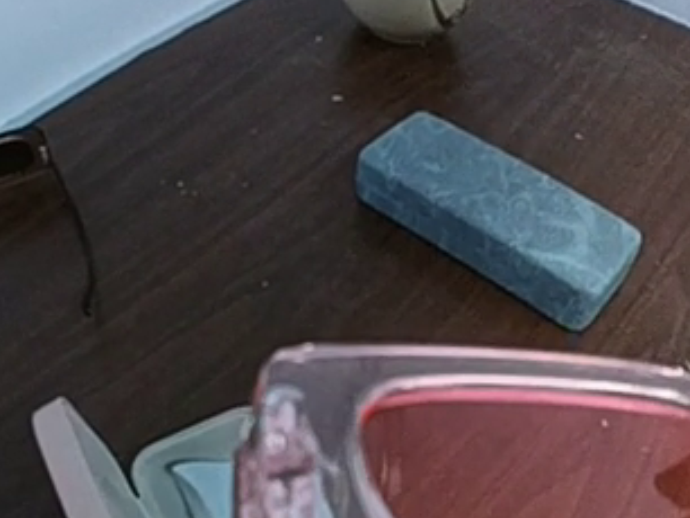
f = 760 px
How far does the point at (10, 438) lie from the point of view of this shot? Answer in metres. Answer in a sentence.
The camera is 0.335m from the point at (10, 438).
distance camera the point at (310, 79)
Answer in metres. Tell me briefly.
0.552m.
What's the distance from my viewpoint to the point at (555, 422)? Answer in metres. Tell me briefly.
About 0.086m from the camera.
how far away is the point at (10, 438) from the point at (481, 25)
Answer in metres. Answer in a sentence.
It comes to 0.491m.
Where along the depth axis is the point at (594, 449), counting from the camera? Answer in metres. Answer in a sentence.
It's 0.086m away.
How far is the point at (280, 138) from where the picture was taken? Answer in metres. Tell me briefly.
Looks like 0.501m.
